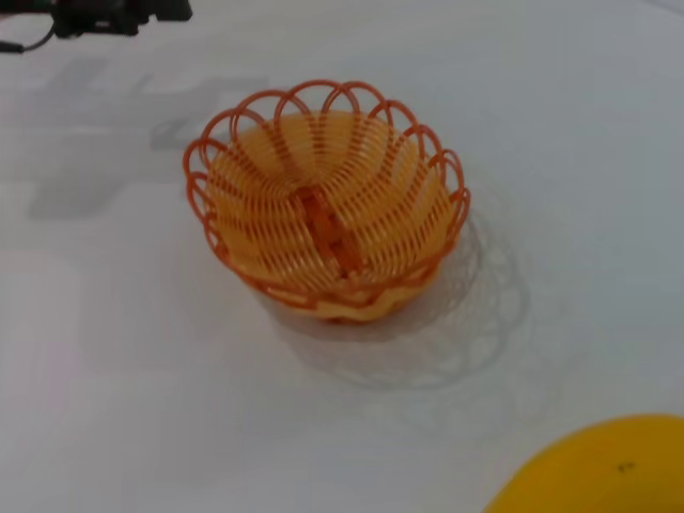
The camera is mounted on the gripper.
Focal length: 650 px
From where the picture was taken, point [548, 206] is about 34.9 cm away.
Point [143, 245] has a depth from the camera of 37.1 cm.
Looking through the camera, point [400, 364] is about 28.2 cm away.
